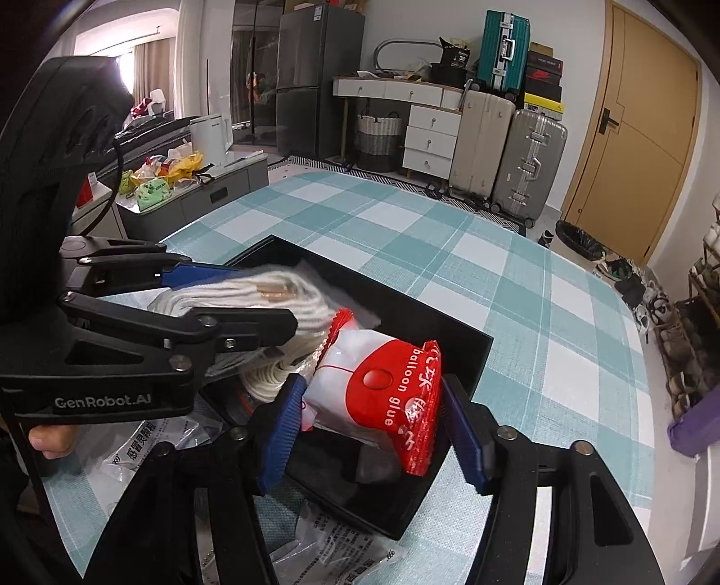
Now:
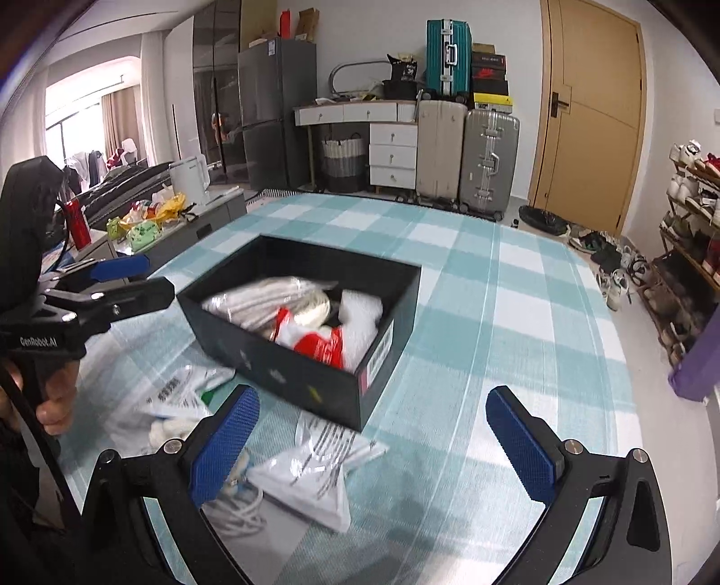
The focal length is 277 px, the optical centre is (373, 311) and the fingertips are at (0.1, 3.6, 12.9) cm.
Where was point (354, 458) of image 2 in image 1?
[367, 570]
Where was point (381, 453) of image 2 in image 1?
[395, 562]
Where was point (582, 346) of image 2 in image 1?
[621, 425]
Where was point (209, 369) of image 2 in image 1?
[188, 423]
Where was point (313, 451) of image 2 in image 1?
[320, 554]
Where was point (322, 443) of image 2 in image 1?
[330, 546]
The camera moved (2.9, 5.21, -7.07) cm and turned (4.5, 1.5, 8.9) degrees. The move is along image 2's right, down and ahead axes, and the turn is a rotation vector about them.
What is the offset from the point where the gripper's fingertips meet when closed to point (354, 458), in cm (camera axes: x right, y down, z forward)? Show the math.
Same point in image 1: (367, 570)
Lens distortion: too large to triangulate
Depth by eye ≈ 16.1 cm
Right of the camera ≈ -1.2 cm
Down from the camera ≈ 9.5 cm
From the fingertips = (right, down, depth) − fingertips = (-1.2, 9.5, 16.1) − (0.1, 3.6, 12.9) = (-1.3, 5.9, 3.2) cm
Between the fingers? no
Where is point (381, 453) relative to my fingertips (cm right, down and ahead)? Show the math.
Same point in image 1: (395, 562)
Lens distortion: too large to triangulate
Depth by eye ≈ 17.4 cm
Right of the camera ≈ 0.5 cm
Down from the camera ≈ 9.8 cm
From the fingertips = (right, down, depth) − fingertips = (0.5, 9.8, 17.4) − (0.1, 3.6, 12.9) = (0.4, 6.2, 4.5) cm
Between the fingers? no
